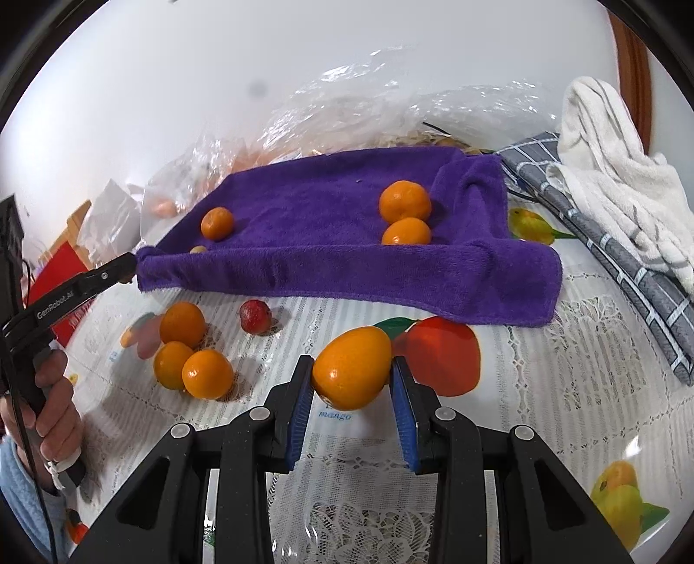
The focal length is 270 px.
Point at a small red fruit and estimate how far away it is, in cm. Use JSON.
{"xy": [255, 317], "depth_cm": 16.6}
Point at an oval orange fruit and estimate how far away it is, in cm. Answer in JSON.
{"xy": [352, 368], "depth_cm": 10.2}
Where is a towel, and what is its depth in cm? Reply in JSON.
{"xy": [330, 217], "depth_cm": 25.6}
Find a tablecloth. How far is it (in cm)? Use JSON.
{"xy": [564, 347], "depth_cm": 12.0}
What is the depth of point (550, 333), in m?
0.129
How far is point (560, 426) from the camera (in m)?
0.093
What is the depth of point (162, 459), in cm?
5.0
